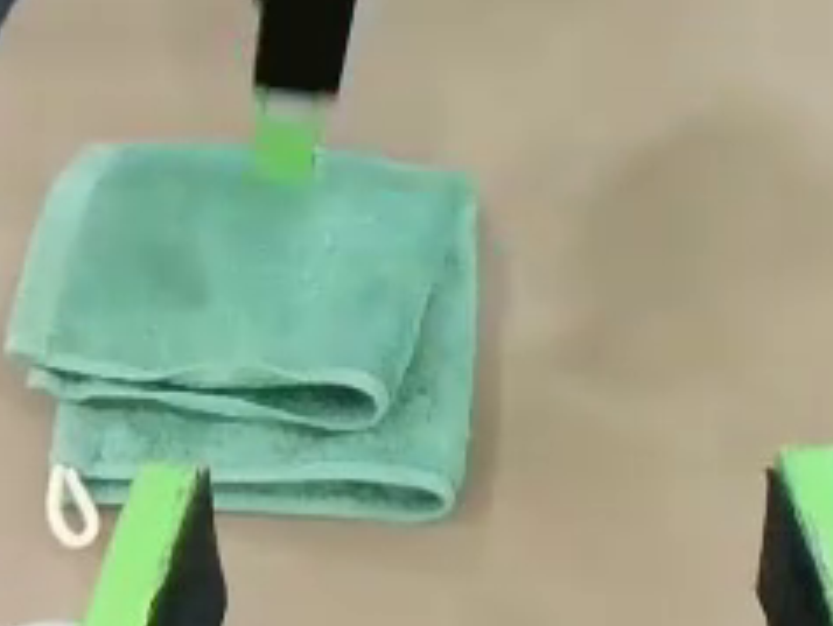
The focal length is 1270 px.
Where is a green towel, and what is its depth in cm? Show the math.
Location: (232, 319)
Edge pixels: (13, 315), (474, 342)
Size in the image = sqrt((474 - 13)**2 + (342 - 315)**2) = 462 px
Actual size ~ 19.5 cm
Depth = focal length * actual size / size in the image = 1270 * 19.5 / 462 = 53.6 cm
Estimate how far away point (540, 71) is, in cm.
66.8
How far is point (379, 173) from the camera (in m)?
0.593
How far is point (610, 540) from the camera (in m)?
0.484
